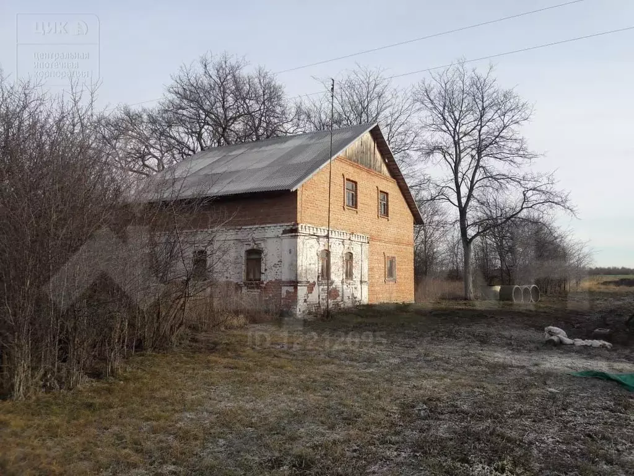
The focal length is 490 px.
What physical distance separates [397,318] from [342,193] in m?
5.08

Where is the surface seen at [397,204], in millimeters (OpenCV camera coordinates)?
(3708, -1532, 22828)

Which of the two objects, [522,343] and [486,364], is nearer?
[486,364]

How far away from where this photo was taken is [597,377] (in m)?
7.74

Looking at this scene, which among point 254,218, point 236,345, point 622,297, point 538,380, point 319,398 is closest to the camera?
point 319,398

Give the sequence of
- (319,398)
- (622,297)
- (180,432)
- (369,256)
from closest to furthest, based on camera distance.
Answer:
(180,432) < (319,398) < (369,256) < (622,297)

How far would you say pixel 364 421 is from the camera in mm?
5316

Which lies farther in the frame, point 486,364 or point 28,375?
point 486,364

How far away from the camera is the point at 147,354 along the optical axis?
8.52 meters

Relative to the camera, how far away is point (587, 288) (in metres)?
43.6

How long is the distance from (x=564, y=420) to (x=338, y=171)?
13.7 m

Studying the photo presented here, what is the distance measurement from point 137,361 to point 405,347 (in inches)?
218

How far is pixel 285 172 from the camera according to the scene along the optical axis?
1697cm

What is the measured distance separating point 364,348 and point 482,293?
2138 cm

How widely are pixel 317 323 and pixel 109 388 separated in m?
8.80

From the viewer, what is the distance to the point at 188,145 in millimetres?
35094

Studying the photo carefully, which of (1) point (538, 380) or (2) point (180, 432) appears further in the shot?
(1) point (538, 380)

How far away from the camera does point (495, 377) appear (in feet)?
25.5

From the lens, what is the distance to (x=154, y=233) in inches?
316

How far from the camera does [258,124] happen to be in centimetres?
3525

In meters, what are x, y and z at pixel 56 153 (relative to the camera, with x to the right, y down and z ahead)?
(-3.21, -1.04, 6.06)

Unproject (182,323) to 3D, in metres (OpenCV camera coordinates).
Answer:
(-2.59, 1.65, 9.52)

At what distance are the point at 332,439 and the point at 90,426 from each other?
2454 millimetres
